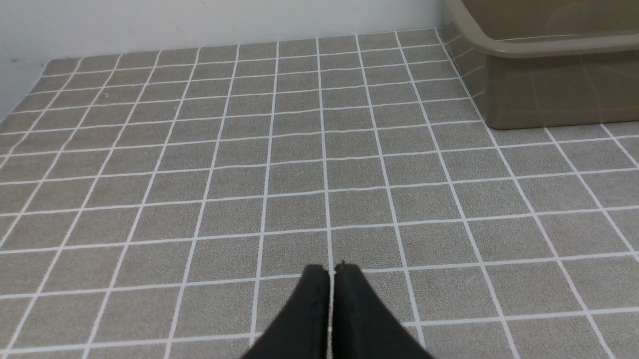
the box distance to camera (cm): 35.5
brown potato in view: No
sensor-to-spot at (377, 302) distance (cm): 9.4
